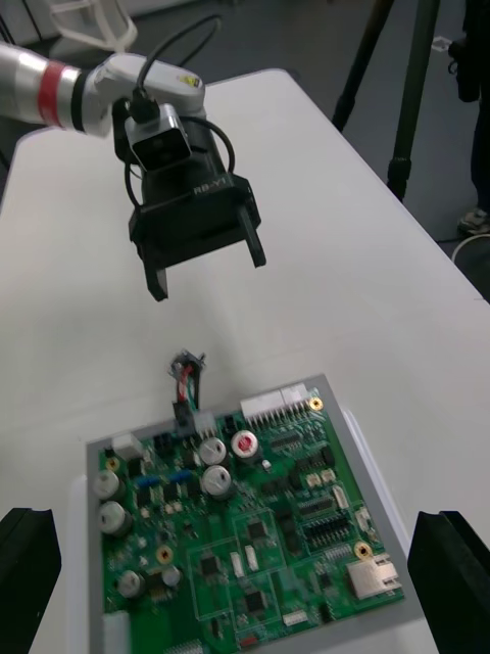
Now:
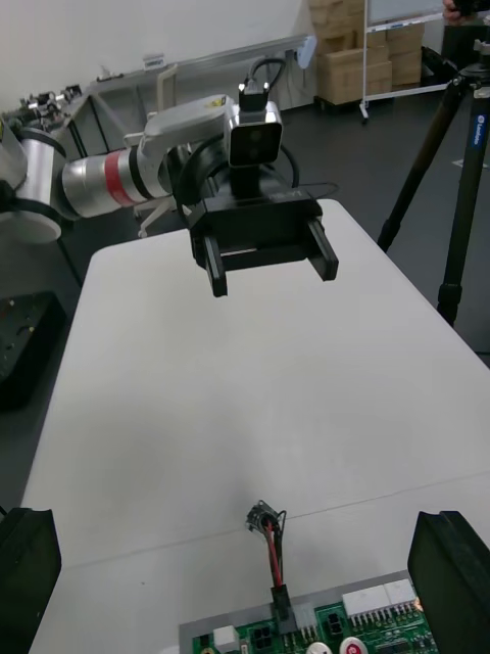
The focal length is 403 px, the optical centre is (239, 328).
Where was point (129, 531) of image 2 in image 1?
[63, 397]
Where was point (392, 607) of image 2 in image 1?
[286, 407]
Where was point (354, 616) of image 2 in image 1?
[250, 418]
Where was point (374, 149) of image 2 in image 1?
[339, 30]
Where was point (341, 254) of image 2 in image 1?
[285, 127]
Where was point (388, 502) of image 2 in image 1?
[314, 350]
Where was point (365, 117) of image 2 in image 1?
out of view
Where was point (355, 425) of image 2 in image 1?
[288, 286]
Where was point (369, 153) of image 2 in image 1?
[333, 35]
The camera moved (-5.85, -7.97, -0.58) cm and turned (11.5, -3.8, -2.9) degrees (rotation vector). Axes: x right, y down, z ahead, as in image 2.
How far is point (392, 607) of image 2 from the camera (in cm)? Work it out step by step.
Match in image 1: (286, 407)
Lens distortion: too large to triangulate
Estimated depth ~ 28.0 cm
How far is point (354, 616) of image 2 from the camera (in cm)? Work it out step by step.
Match in image 1: (250, 418)
Lens distortion: too large to triangulate
Estimated depth ~ 27.9 cm
